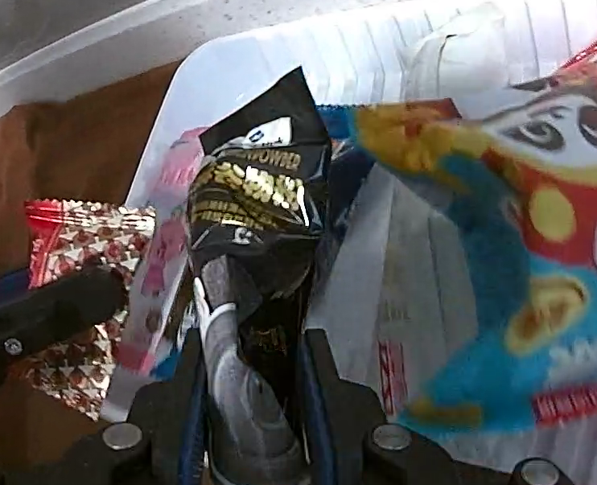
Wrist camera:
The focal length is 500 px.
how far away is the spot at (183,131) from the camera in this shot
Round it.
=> 0.24 m
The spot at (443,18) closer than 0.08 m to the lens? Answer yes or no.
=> no
